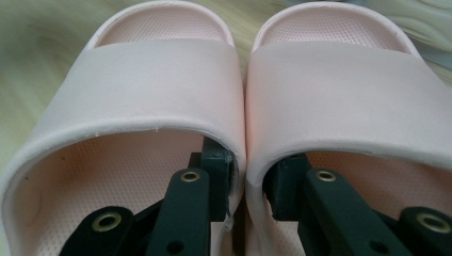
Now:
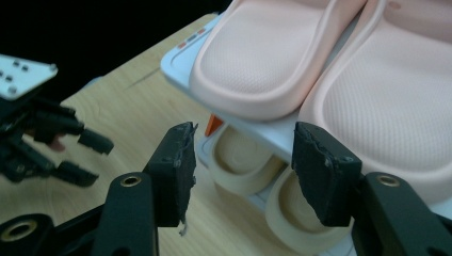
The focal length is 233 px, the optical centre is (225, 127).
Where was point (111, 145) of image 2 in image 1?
out of view
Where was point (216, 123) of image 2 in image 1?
out of view
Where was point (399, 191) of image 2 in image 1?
on the gripper
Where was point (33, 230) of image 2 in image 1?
on the gripper
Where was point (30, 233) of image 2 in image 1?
on the gripper
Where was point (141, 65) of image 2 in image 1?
out of view
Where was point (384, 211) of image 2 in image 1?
on the gripper
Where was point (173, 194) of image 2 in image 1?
on the gripper
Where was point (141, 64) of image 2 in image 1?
out of view
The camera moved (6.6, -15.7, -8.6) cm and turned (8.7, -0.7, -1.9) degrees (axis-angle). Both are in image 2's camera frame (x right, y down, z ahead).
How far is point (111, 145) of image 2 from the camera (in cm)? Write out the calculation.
Same point in image 1: out of view, so can't triangulate
Depth by eye: about 30.0 cm
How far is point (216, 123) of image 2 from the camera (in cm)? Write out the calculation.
Same point in image 1: out of view, so can't triangulate
Depth by eye: about 34.9 cm
